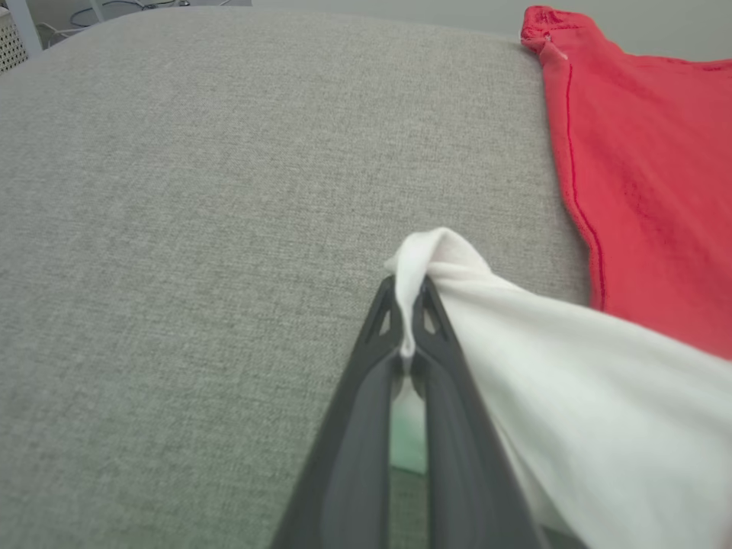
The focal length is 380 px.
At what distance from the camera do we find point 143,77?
0.737ft

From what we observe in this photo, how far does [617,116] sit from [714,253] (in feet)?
0.319

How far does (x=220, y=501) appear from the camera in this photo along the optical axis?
10.0 centimetres

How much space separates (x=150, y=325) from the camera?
4.98 inches

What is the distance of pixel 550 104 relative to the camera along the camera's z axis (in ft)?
0.634

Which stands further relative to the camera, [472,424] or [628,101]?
[628,101]

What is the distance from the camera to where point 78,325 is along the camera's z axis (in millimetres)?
127

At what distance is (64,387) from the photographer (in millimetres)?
116

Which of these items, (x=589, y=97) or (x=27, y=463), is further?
(x=589, y=97)

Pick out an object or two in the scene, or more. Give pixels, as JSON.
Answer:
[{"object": "white cloth", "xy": [589, 382]}]

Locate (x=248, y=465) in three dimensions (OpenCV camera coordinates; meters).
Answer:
(-0.032, 0.052, 0.104)

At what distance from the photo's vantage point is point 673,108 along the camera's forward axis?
20.1 cm

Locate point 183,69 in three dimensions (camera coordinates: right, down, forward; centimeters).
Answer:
(-11.3, -12.8, 22.9)

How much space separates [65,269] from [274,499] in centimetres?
11.3

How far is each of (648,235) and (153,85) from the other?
0.268 m

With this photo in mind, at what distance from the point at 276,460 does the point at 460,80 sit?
21.9 cm

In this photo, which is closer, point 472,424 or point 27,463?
point 472,424

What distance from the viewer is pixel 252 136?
0.182 m
